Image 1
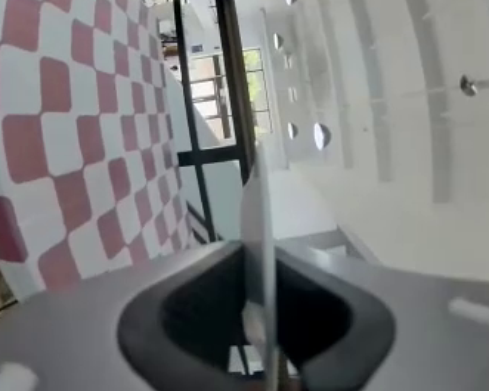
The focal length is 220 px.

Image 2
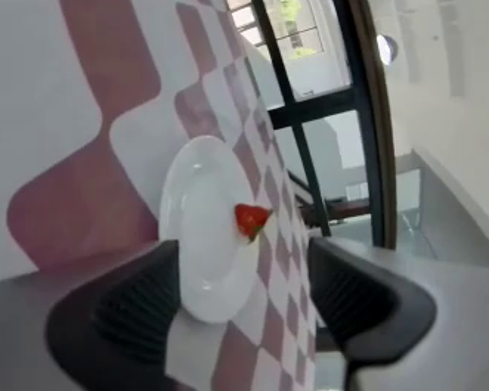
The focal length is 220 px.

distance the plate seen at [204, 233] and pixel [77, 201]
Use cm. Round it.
11

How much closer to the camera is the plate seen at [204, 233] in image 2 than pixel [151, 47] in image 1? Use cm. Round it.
38

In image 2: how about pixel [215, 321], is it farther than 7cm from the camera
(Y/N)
Y

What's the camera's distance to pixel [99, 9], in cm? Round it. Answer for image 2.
9

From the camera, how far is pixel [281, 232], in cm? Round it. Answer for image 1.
392

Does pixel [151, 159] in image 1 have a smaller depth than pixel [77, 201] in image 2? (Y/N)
N

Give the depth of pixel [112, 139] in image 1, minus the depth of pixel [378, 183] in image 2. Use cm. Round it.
-19

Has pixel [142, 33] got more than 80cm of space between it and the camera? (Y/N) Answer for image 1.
N

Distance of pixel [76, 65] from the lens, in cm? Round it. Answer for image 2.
8

